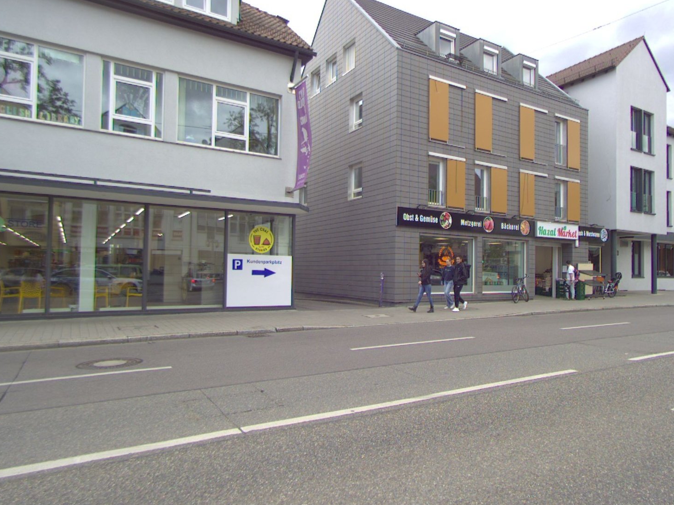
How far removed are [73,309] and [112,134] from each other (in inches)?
174

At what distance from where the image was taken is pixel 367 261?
57.7ft

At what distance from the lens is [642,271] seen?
29.7m

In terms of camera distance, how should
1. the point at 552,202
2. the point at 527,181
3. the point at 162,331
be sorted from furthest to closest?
the point at 552,202 > the point at 527,181 > the point at 162,331

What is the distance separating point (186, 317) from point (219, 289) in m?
2.77

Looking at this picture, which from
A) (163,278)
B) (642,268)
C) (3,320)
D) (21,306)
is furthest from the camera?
(642,268)

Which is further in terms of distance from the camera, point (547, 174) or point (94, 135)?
point (547, 174)

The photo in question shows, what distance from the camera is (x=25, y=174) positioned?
1019 centimetres

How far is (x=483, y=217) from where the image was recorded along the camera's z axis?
60.5 feet

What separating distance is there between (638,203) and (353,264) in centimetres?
1748

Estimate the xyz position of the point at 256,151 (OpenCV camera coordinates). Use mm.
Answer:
(-2449, -2963, 13955)

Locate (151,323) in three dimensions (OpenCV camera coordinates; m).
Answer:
(-4.13, 1.52, 10.24)

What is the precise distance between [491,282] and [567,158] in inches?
291

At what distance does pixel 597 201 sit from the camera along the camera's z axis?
24148mm

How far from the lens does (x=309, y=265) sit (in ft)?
72.1

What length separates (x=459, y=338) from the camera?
28.5ft

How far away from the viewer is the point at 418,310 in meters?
14.1

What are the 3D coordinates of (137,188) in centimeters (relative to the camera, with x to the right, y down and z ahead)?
(-483, -149, 1113)

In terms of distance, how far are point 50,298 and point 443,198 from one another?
13.1 metres

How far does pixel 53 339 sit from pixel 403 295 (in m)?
11.0

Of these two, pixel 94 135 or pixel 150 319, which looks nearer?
pixel 150 319

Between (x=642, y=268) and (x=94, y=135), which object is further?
(x=642, y=268)

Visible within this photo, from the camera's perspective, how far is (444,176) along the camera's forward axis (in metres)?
17.5
